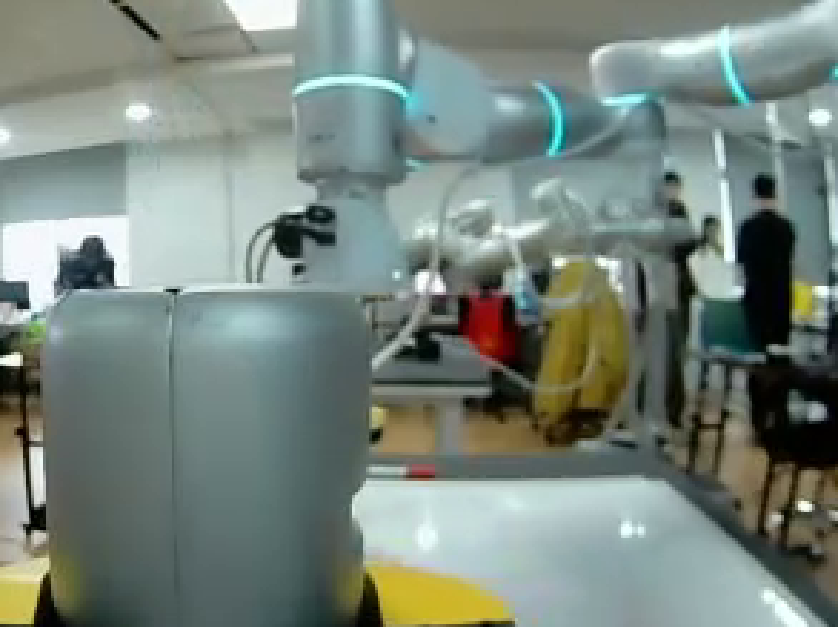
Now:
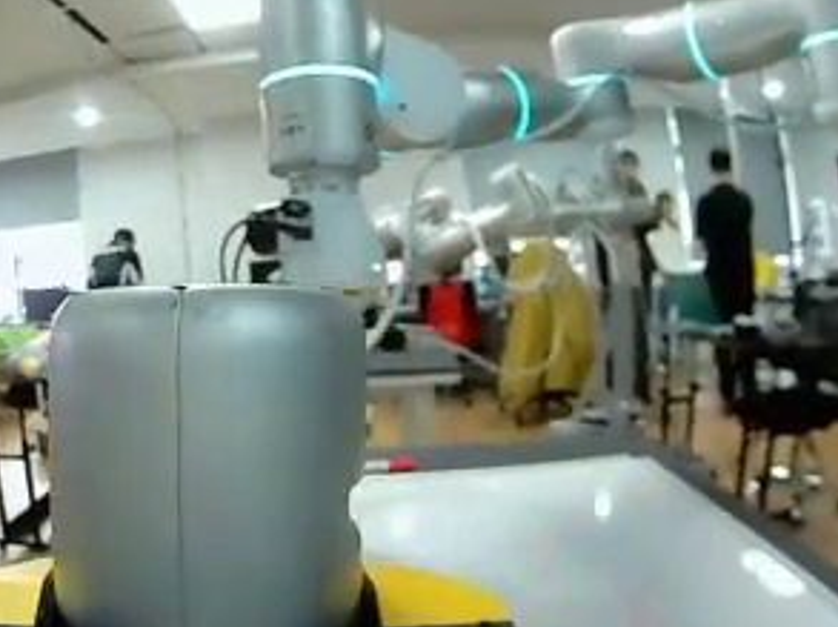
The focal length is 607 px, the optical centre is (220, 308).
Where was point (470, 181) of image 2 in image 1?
[516, 195]
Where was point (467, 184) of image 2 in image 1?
[513, 198]
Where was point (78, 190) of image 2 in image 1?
[125, 184]
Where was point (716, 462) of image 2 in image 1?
[741, 492]
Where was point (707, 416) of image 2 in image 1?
[736, 445]
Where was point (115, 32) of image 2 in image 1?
[168, 30]
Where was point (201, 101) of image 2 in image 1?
[251, 102]
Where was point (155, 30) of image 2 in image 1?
[208, 29]
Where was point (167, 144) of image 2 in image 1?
[216, 143]
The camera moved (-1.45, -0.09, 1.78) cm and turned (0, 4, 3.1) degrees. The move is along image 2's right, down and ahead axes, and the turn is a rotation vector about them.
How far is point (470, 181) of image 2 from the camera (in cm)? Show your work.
In image 1: (516, 195)
Lens distortion: too large to triangulate
Depth ≈ 439.6 cm
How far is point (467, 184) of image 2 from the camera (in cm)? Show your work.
In image 1: (513, 198)
Lens distortion: too large to triangulate
Depth ≈ 440.6 cm
